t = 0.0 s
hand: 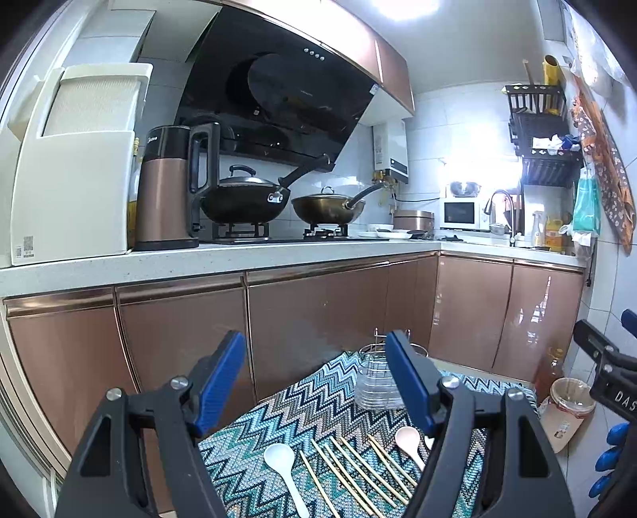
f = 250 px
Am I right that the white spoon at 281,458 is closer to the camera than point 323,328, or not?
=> yep
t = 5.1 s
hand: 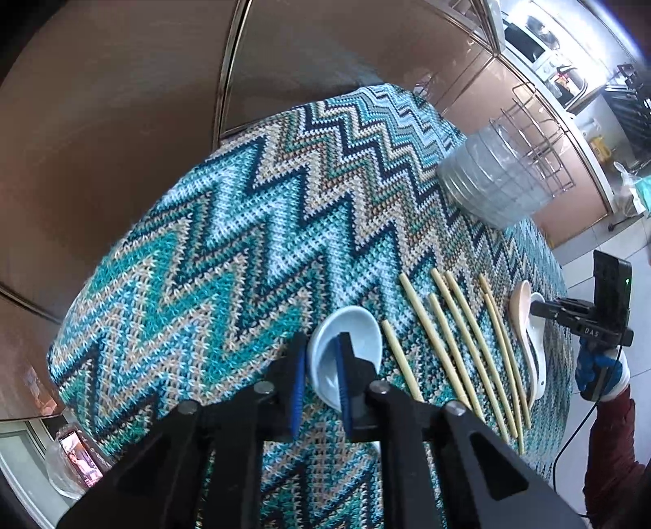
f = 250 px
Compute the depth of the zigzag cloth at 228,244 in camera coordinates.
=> 12.7 cm
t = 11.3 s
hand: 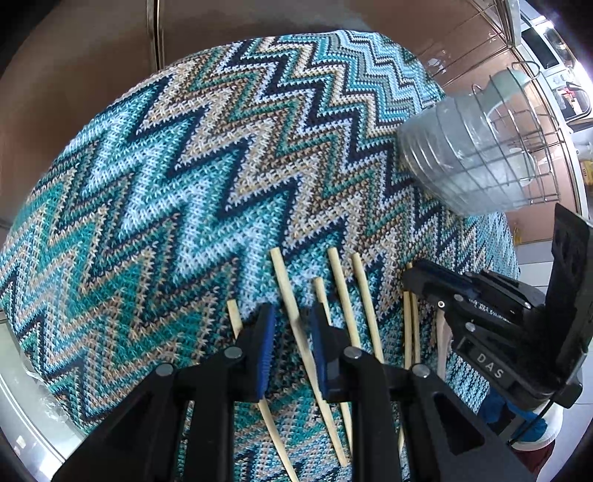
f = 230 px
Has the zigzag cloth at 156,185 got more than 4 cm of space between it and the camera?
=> yep
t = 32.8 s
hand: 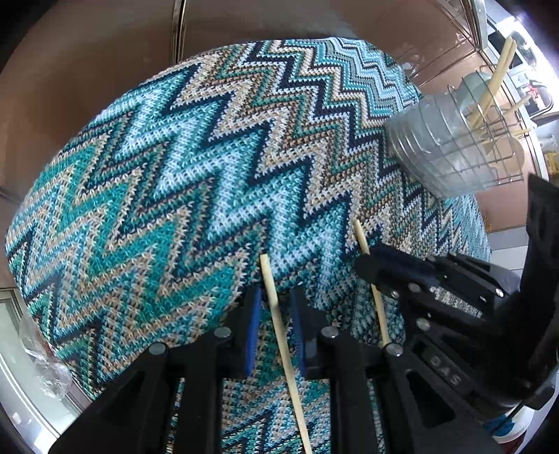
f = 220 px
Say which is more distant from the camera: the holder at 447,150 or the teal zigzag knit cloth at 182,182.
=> the holder
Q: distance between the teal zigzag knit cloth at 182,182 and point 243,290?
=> 7.1 cm
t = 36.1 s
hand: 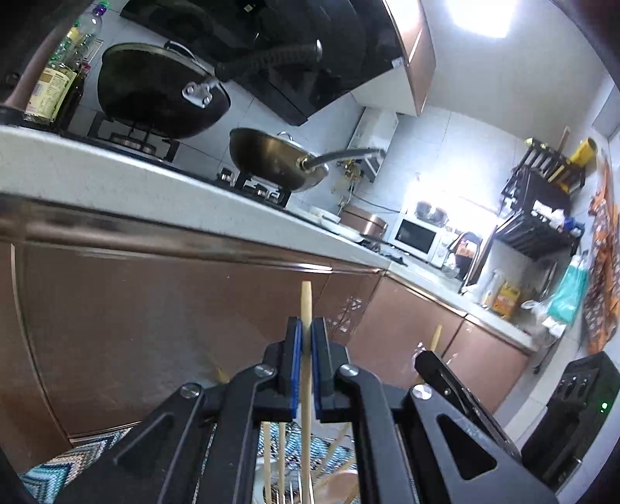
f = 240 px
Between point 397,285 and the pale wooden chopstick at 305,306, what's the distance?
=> 101.0 cm
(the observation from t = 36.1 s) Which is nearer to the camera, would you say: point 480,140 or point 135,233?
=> point 135,233
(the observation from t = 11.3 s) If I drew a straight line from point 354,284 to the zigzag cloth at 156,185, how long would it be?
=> 13.3 cm
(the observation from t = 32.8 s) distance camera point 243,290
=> 11.7 cm
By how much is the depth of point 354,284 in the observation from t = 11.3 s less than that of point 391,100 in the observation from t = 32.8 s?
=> 7.7 cm
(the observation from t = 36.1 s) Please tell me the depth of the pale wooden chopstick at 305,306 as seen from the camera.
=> 12.0 cm
